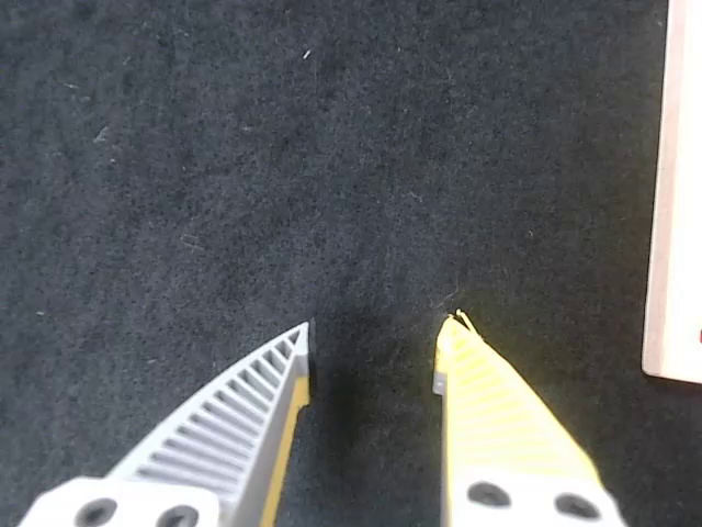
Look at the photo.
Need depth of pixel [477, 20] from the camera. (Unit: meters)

Maybe 0.147 meters.

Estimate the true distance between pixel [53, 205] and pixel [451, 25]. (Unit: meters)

It comes to 0.125 meters.

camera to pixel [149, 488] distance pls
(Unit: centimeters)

About 7.3 centimeters from the camera.

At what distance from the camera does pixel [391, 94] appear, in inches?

Its depth is about 5.7 inches.

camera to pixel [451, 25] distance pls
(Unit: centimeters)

It's 14.7 centimeters away.

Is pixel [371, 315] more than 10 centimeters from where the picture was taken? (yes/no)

yes

